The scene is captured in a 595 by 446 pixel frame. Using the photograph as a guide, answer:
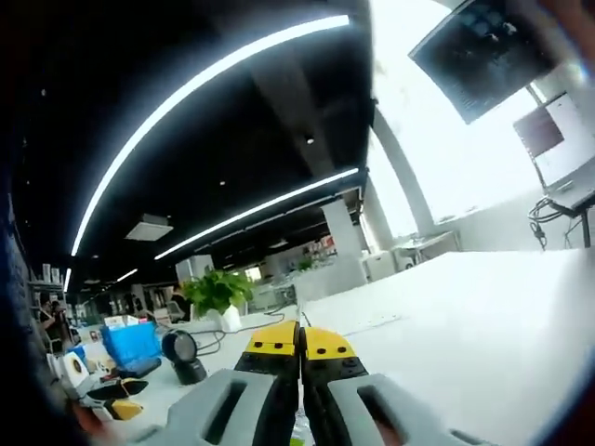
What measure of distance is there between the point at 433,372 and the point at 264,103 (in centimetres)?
248.0

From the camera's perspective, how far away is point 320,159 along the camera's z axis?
3331mm

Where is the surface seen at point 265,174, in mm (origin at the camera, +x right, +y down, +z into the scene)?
(-758, -946, 3242)

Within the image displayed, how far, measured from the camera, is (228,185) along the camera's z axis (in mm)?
3145

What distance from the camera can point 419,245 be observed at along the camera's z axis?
4.593 ft

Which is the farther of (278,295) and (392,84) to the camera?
(278,295)

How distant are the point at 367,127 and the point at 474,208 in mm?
2343

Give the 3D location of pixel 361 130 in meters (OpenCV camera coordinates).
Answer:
(0.844, -1.616, 2.862)

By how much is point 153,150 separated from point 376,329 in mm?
2800

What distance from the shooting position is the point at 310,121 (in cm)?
240.1

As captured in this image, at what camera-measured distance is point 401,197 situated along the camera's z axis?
2749mm

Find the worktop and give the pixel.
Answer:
(483, 316)

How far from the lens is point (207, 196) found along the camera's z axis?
10.475ft

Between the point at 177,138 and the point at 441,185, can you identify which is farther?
the point at 177,138

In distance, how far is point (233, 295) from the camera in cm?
81.6

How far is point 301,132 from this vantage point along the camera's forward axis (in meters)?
2.569

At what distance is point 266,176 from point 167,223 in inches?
89.00

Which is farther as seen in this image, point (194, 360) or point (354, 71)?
point (354, 71)
